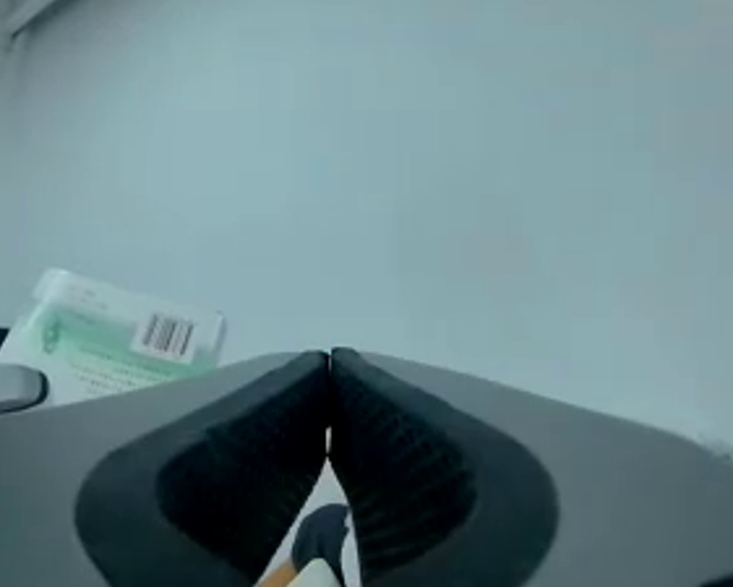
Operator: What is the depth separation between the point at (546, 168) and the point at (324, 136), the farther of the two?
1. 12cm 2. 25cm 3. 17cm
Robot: 3
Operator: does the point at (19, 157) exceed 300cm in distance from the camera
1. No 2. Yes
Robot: 1
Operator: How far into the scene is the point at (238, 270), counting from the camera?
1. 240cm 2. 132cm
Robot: 2
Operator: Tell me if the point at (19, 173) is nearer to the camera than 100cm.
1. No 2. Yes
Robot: 1
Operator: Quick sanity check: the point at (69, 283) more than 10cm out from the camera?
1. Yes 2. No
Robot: 1
